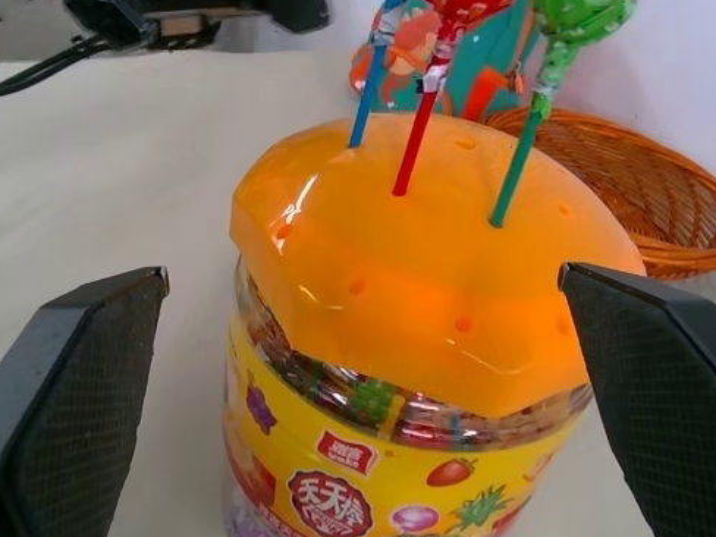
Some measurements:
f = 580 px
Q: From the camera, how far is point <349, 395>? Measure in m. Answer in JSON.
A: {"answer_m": 0.164}
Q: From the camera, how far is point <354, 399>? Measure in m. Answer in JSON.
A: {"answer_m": 0.164}
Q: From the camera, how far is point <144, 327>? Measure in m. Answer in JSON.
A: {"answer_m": 0.091}
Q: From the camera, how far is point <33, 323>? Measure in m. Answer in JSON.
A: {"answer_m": 0.071}
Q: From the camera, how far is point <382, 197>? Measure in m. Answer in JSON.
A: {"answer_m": 0.174}
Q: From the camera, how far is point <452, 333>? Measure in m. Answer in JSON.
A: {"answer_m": 0.145}
